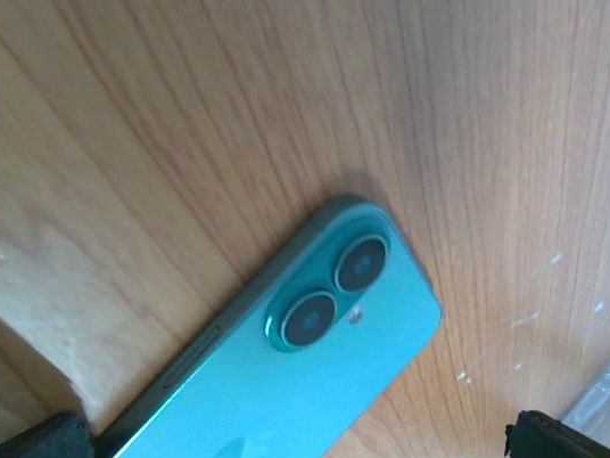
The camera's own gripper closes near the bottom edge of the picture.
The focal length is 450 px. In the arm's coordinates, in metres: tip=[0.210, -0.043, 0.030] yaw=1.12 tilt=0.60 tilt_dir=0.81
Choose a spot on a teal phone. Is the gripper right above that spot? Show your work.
Teal phone: at (296, 358)
Spot straight below the gripper: (251, 377)
Error right in the image ≈ 0.014 m
Error up in the image ≈ -0.001 m
Image right, in the arm's axes = (cos(yaw), sin(yaw)) = (cos(1.12), sin(1.12)) = (0.436, 0.900)
Image up, in the arm's axes = (-sin(yaw), cos(yaw)) = (-0.900, 0.436)
Move = error right · image right + error up · image up = 0.014 · (0.436, 0.900) + (-0.001) · (-0.900, 0.436) = (0.007, 0.012) m
Goal = tip + move = (0.210, -0.043) + (0.007, 0.012) = (0.217, -0.031) m
Length of the move = √(0.007² + 0.012²) = 0.014 m
Lined up (within 0.02 m)? 0.014 < 0.02, so yes
